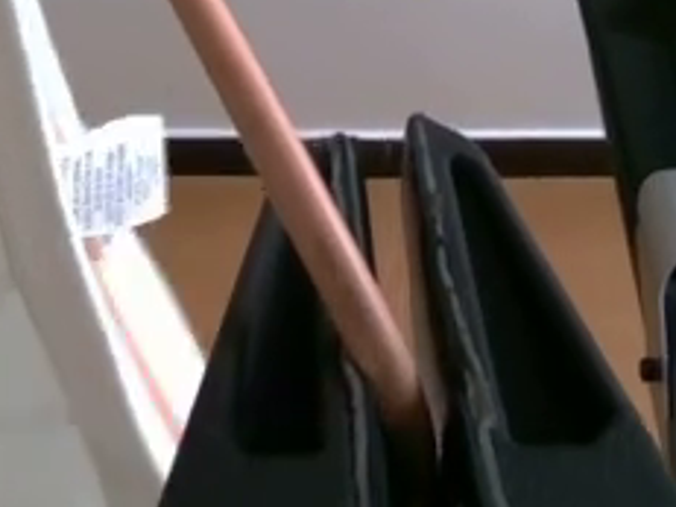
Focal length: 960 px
Distance of the spot at pixel (89, 4) from camera < 1.7 m?

Yep

Camera distance of the spot at pixel (197, 212)? Report lengths in m. Roughly is fine. Leave out the unit.

1.6

Looking at this photo, what's the depth of the spot at pixel (297, 27)? Report lengths in m. Roughly is fine. Leave out the unit.

1.4

Tell me how far it is between the spot at pixel (297, 27) and the spot at pixel (545, 212). Report lengths in m. Roughly is fine. Leave out the unit.

0.5

Estimate depth: the spot at pixel (504, 98). Report lengths in m. Roughly is fine. Leave out the unit.

1.4

what's the real distance the spot at pixel (197, 212) to the spot at pixel (89, 4)
Report lengths in m. Roughly is fine. Leave out the unit.

0.4

